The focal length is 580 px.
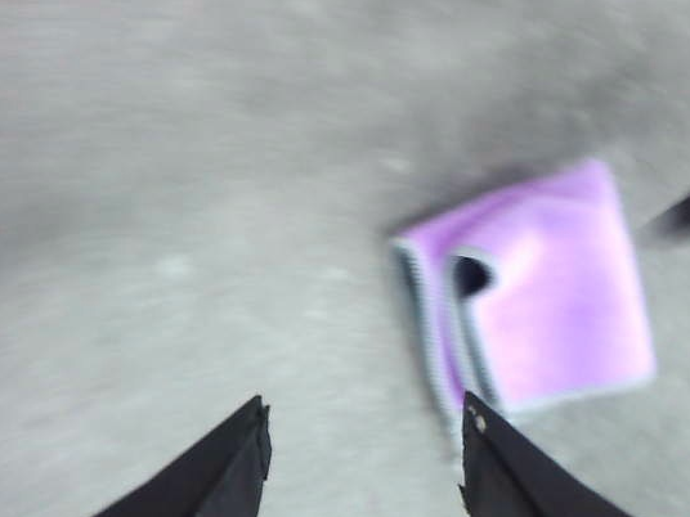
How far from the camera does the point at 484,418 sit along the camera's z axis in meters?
0.112

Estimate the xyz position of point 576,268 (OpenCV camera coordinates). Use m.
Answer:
(0.133, 0.006, 0.334)

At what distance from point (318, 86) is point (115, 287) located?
13.9 cm

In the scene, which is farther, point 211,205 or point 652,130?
point 652,130

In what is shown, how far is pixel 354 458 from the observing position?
0.296 meters

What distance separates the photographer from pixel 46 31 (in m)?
0.261

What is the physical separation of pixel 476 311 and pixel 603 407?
0.116m

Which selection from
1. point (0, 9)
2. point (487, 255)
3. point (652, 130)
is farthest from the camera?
point (652, 130)

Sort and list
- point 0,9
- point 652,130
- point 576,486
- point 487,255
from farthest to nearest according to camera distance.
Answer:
point 652,130, point 487,255, point 0,9, point 576,486

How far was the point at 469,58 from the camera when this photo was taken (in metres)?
0.332

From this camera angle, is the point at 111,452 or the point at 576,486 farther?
the point at 111,452

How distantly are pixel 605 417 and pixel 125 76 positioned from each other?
1.063ft

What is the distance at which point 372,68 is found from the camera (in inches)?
12.27

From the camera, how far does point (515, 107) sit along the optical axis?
1.116ft

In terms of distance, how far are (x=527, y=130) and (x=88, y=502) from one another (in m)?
0.296

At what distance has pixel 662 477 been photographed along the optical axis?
36.4 cm

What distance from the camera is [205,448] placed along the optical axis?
0.100m

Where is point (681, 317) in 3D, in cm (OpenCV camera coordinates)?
(21.9, 3.8, 37.5)

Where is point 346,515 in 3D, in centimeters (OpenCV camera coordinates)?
(0.1, 13.0, 29.3)

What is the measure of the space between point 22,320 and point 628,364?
1.038 feet

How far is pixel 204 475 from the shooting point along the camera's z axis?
9.1cm

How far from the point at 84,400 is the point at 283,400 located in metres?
0.088
